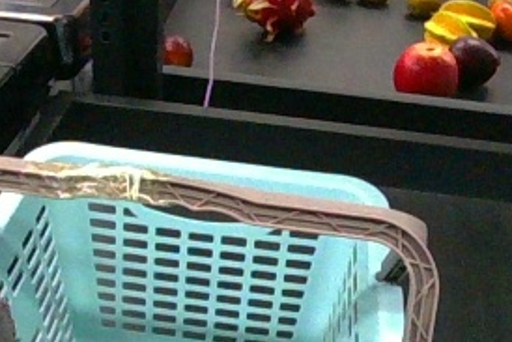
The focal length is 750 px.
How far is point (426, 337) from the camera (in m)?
0.366
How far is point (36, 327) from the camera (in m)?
0.587
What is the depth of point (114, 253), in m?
0.650
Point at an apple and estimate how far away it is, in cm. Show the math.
Position in the image: (428, 68)
Endpoints: (395, 69), (458, 69)
Span in pixels = 458 - 395 = 63 px
Actual span ≈ 9.5 cm
Distance from the camera = focal length · actual span / span in pixels = 750 · 9.5 / 63 = 113.1 cm
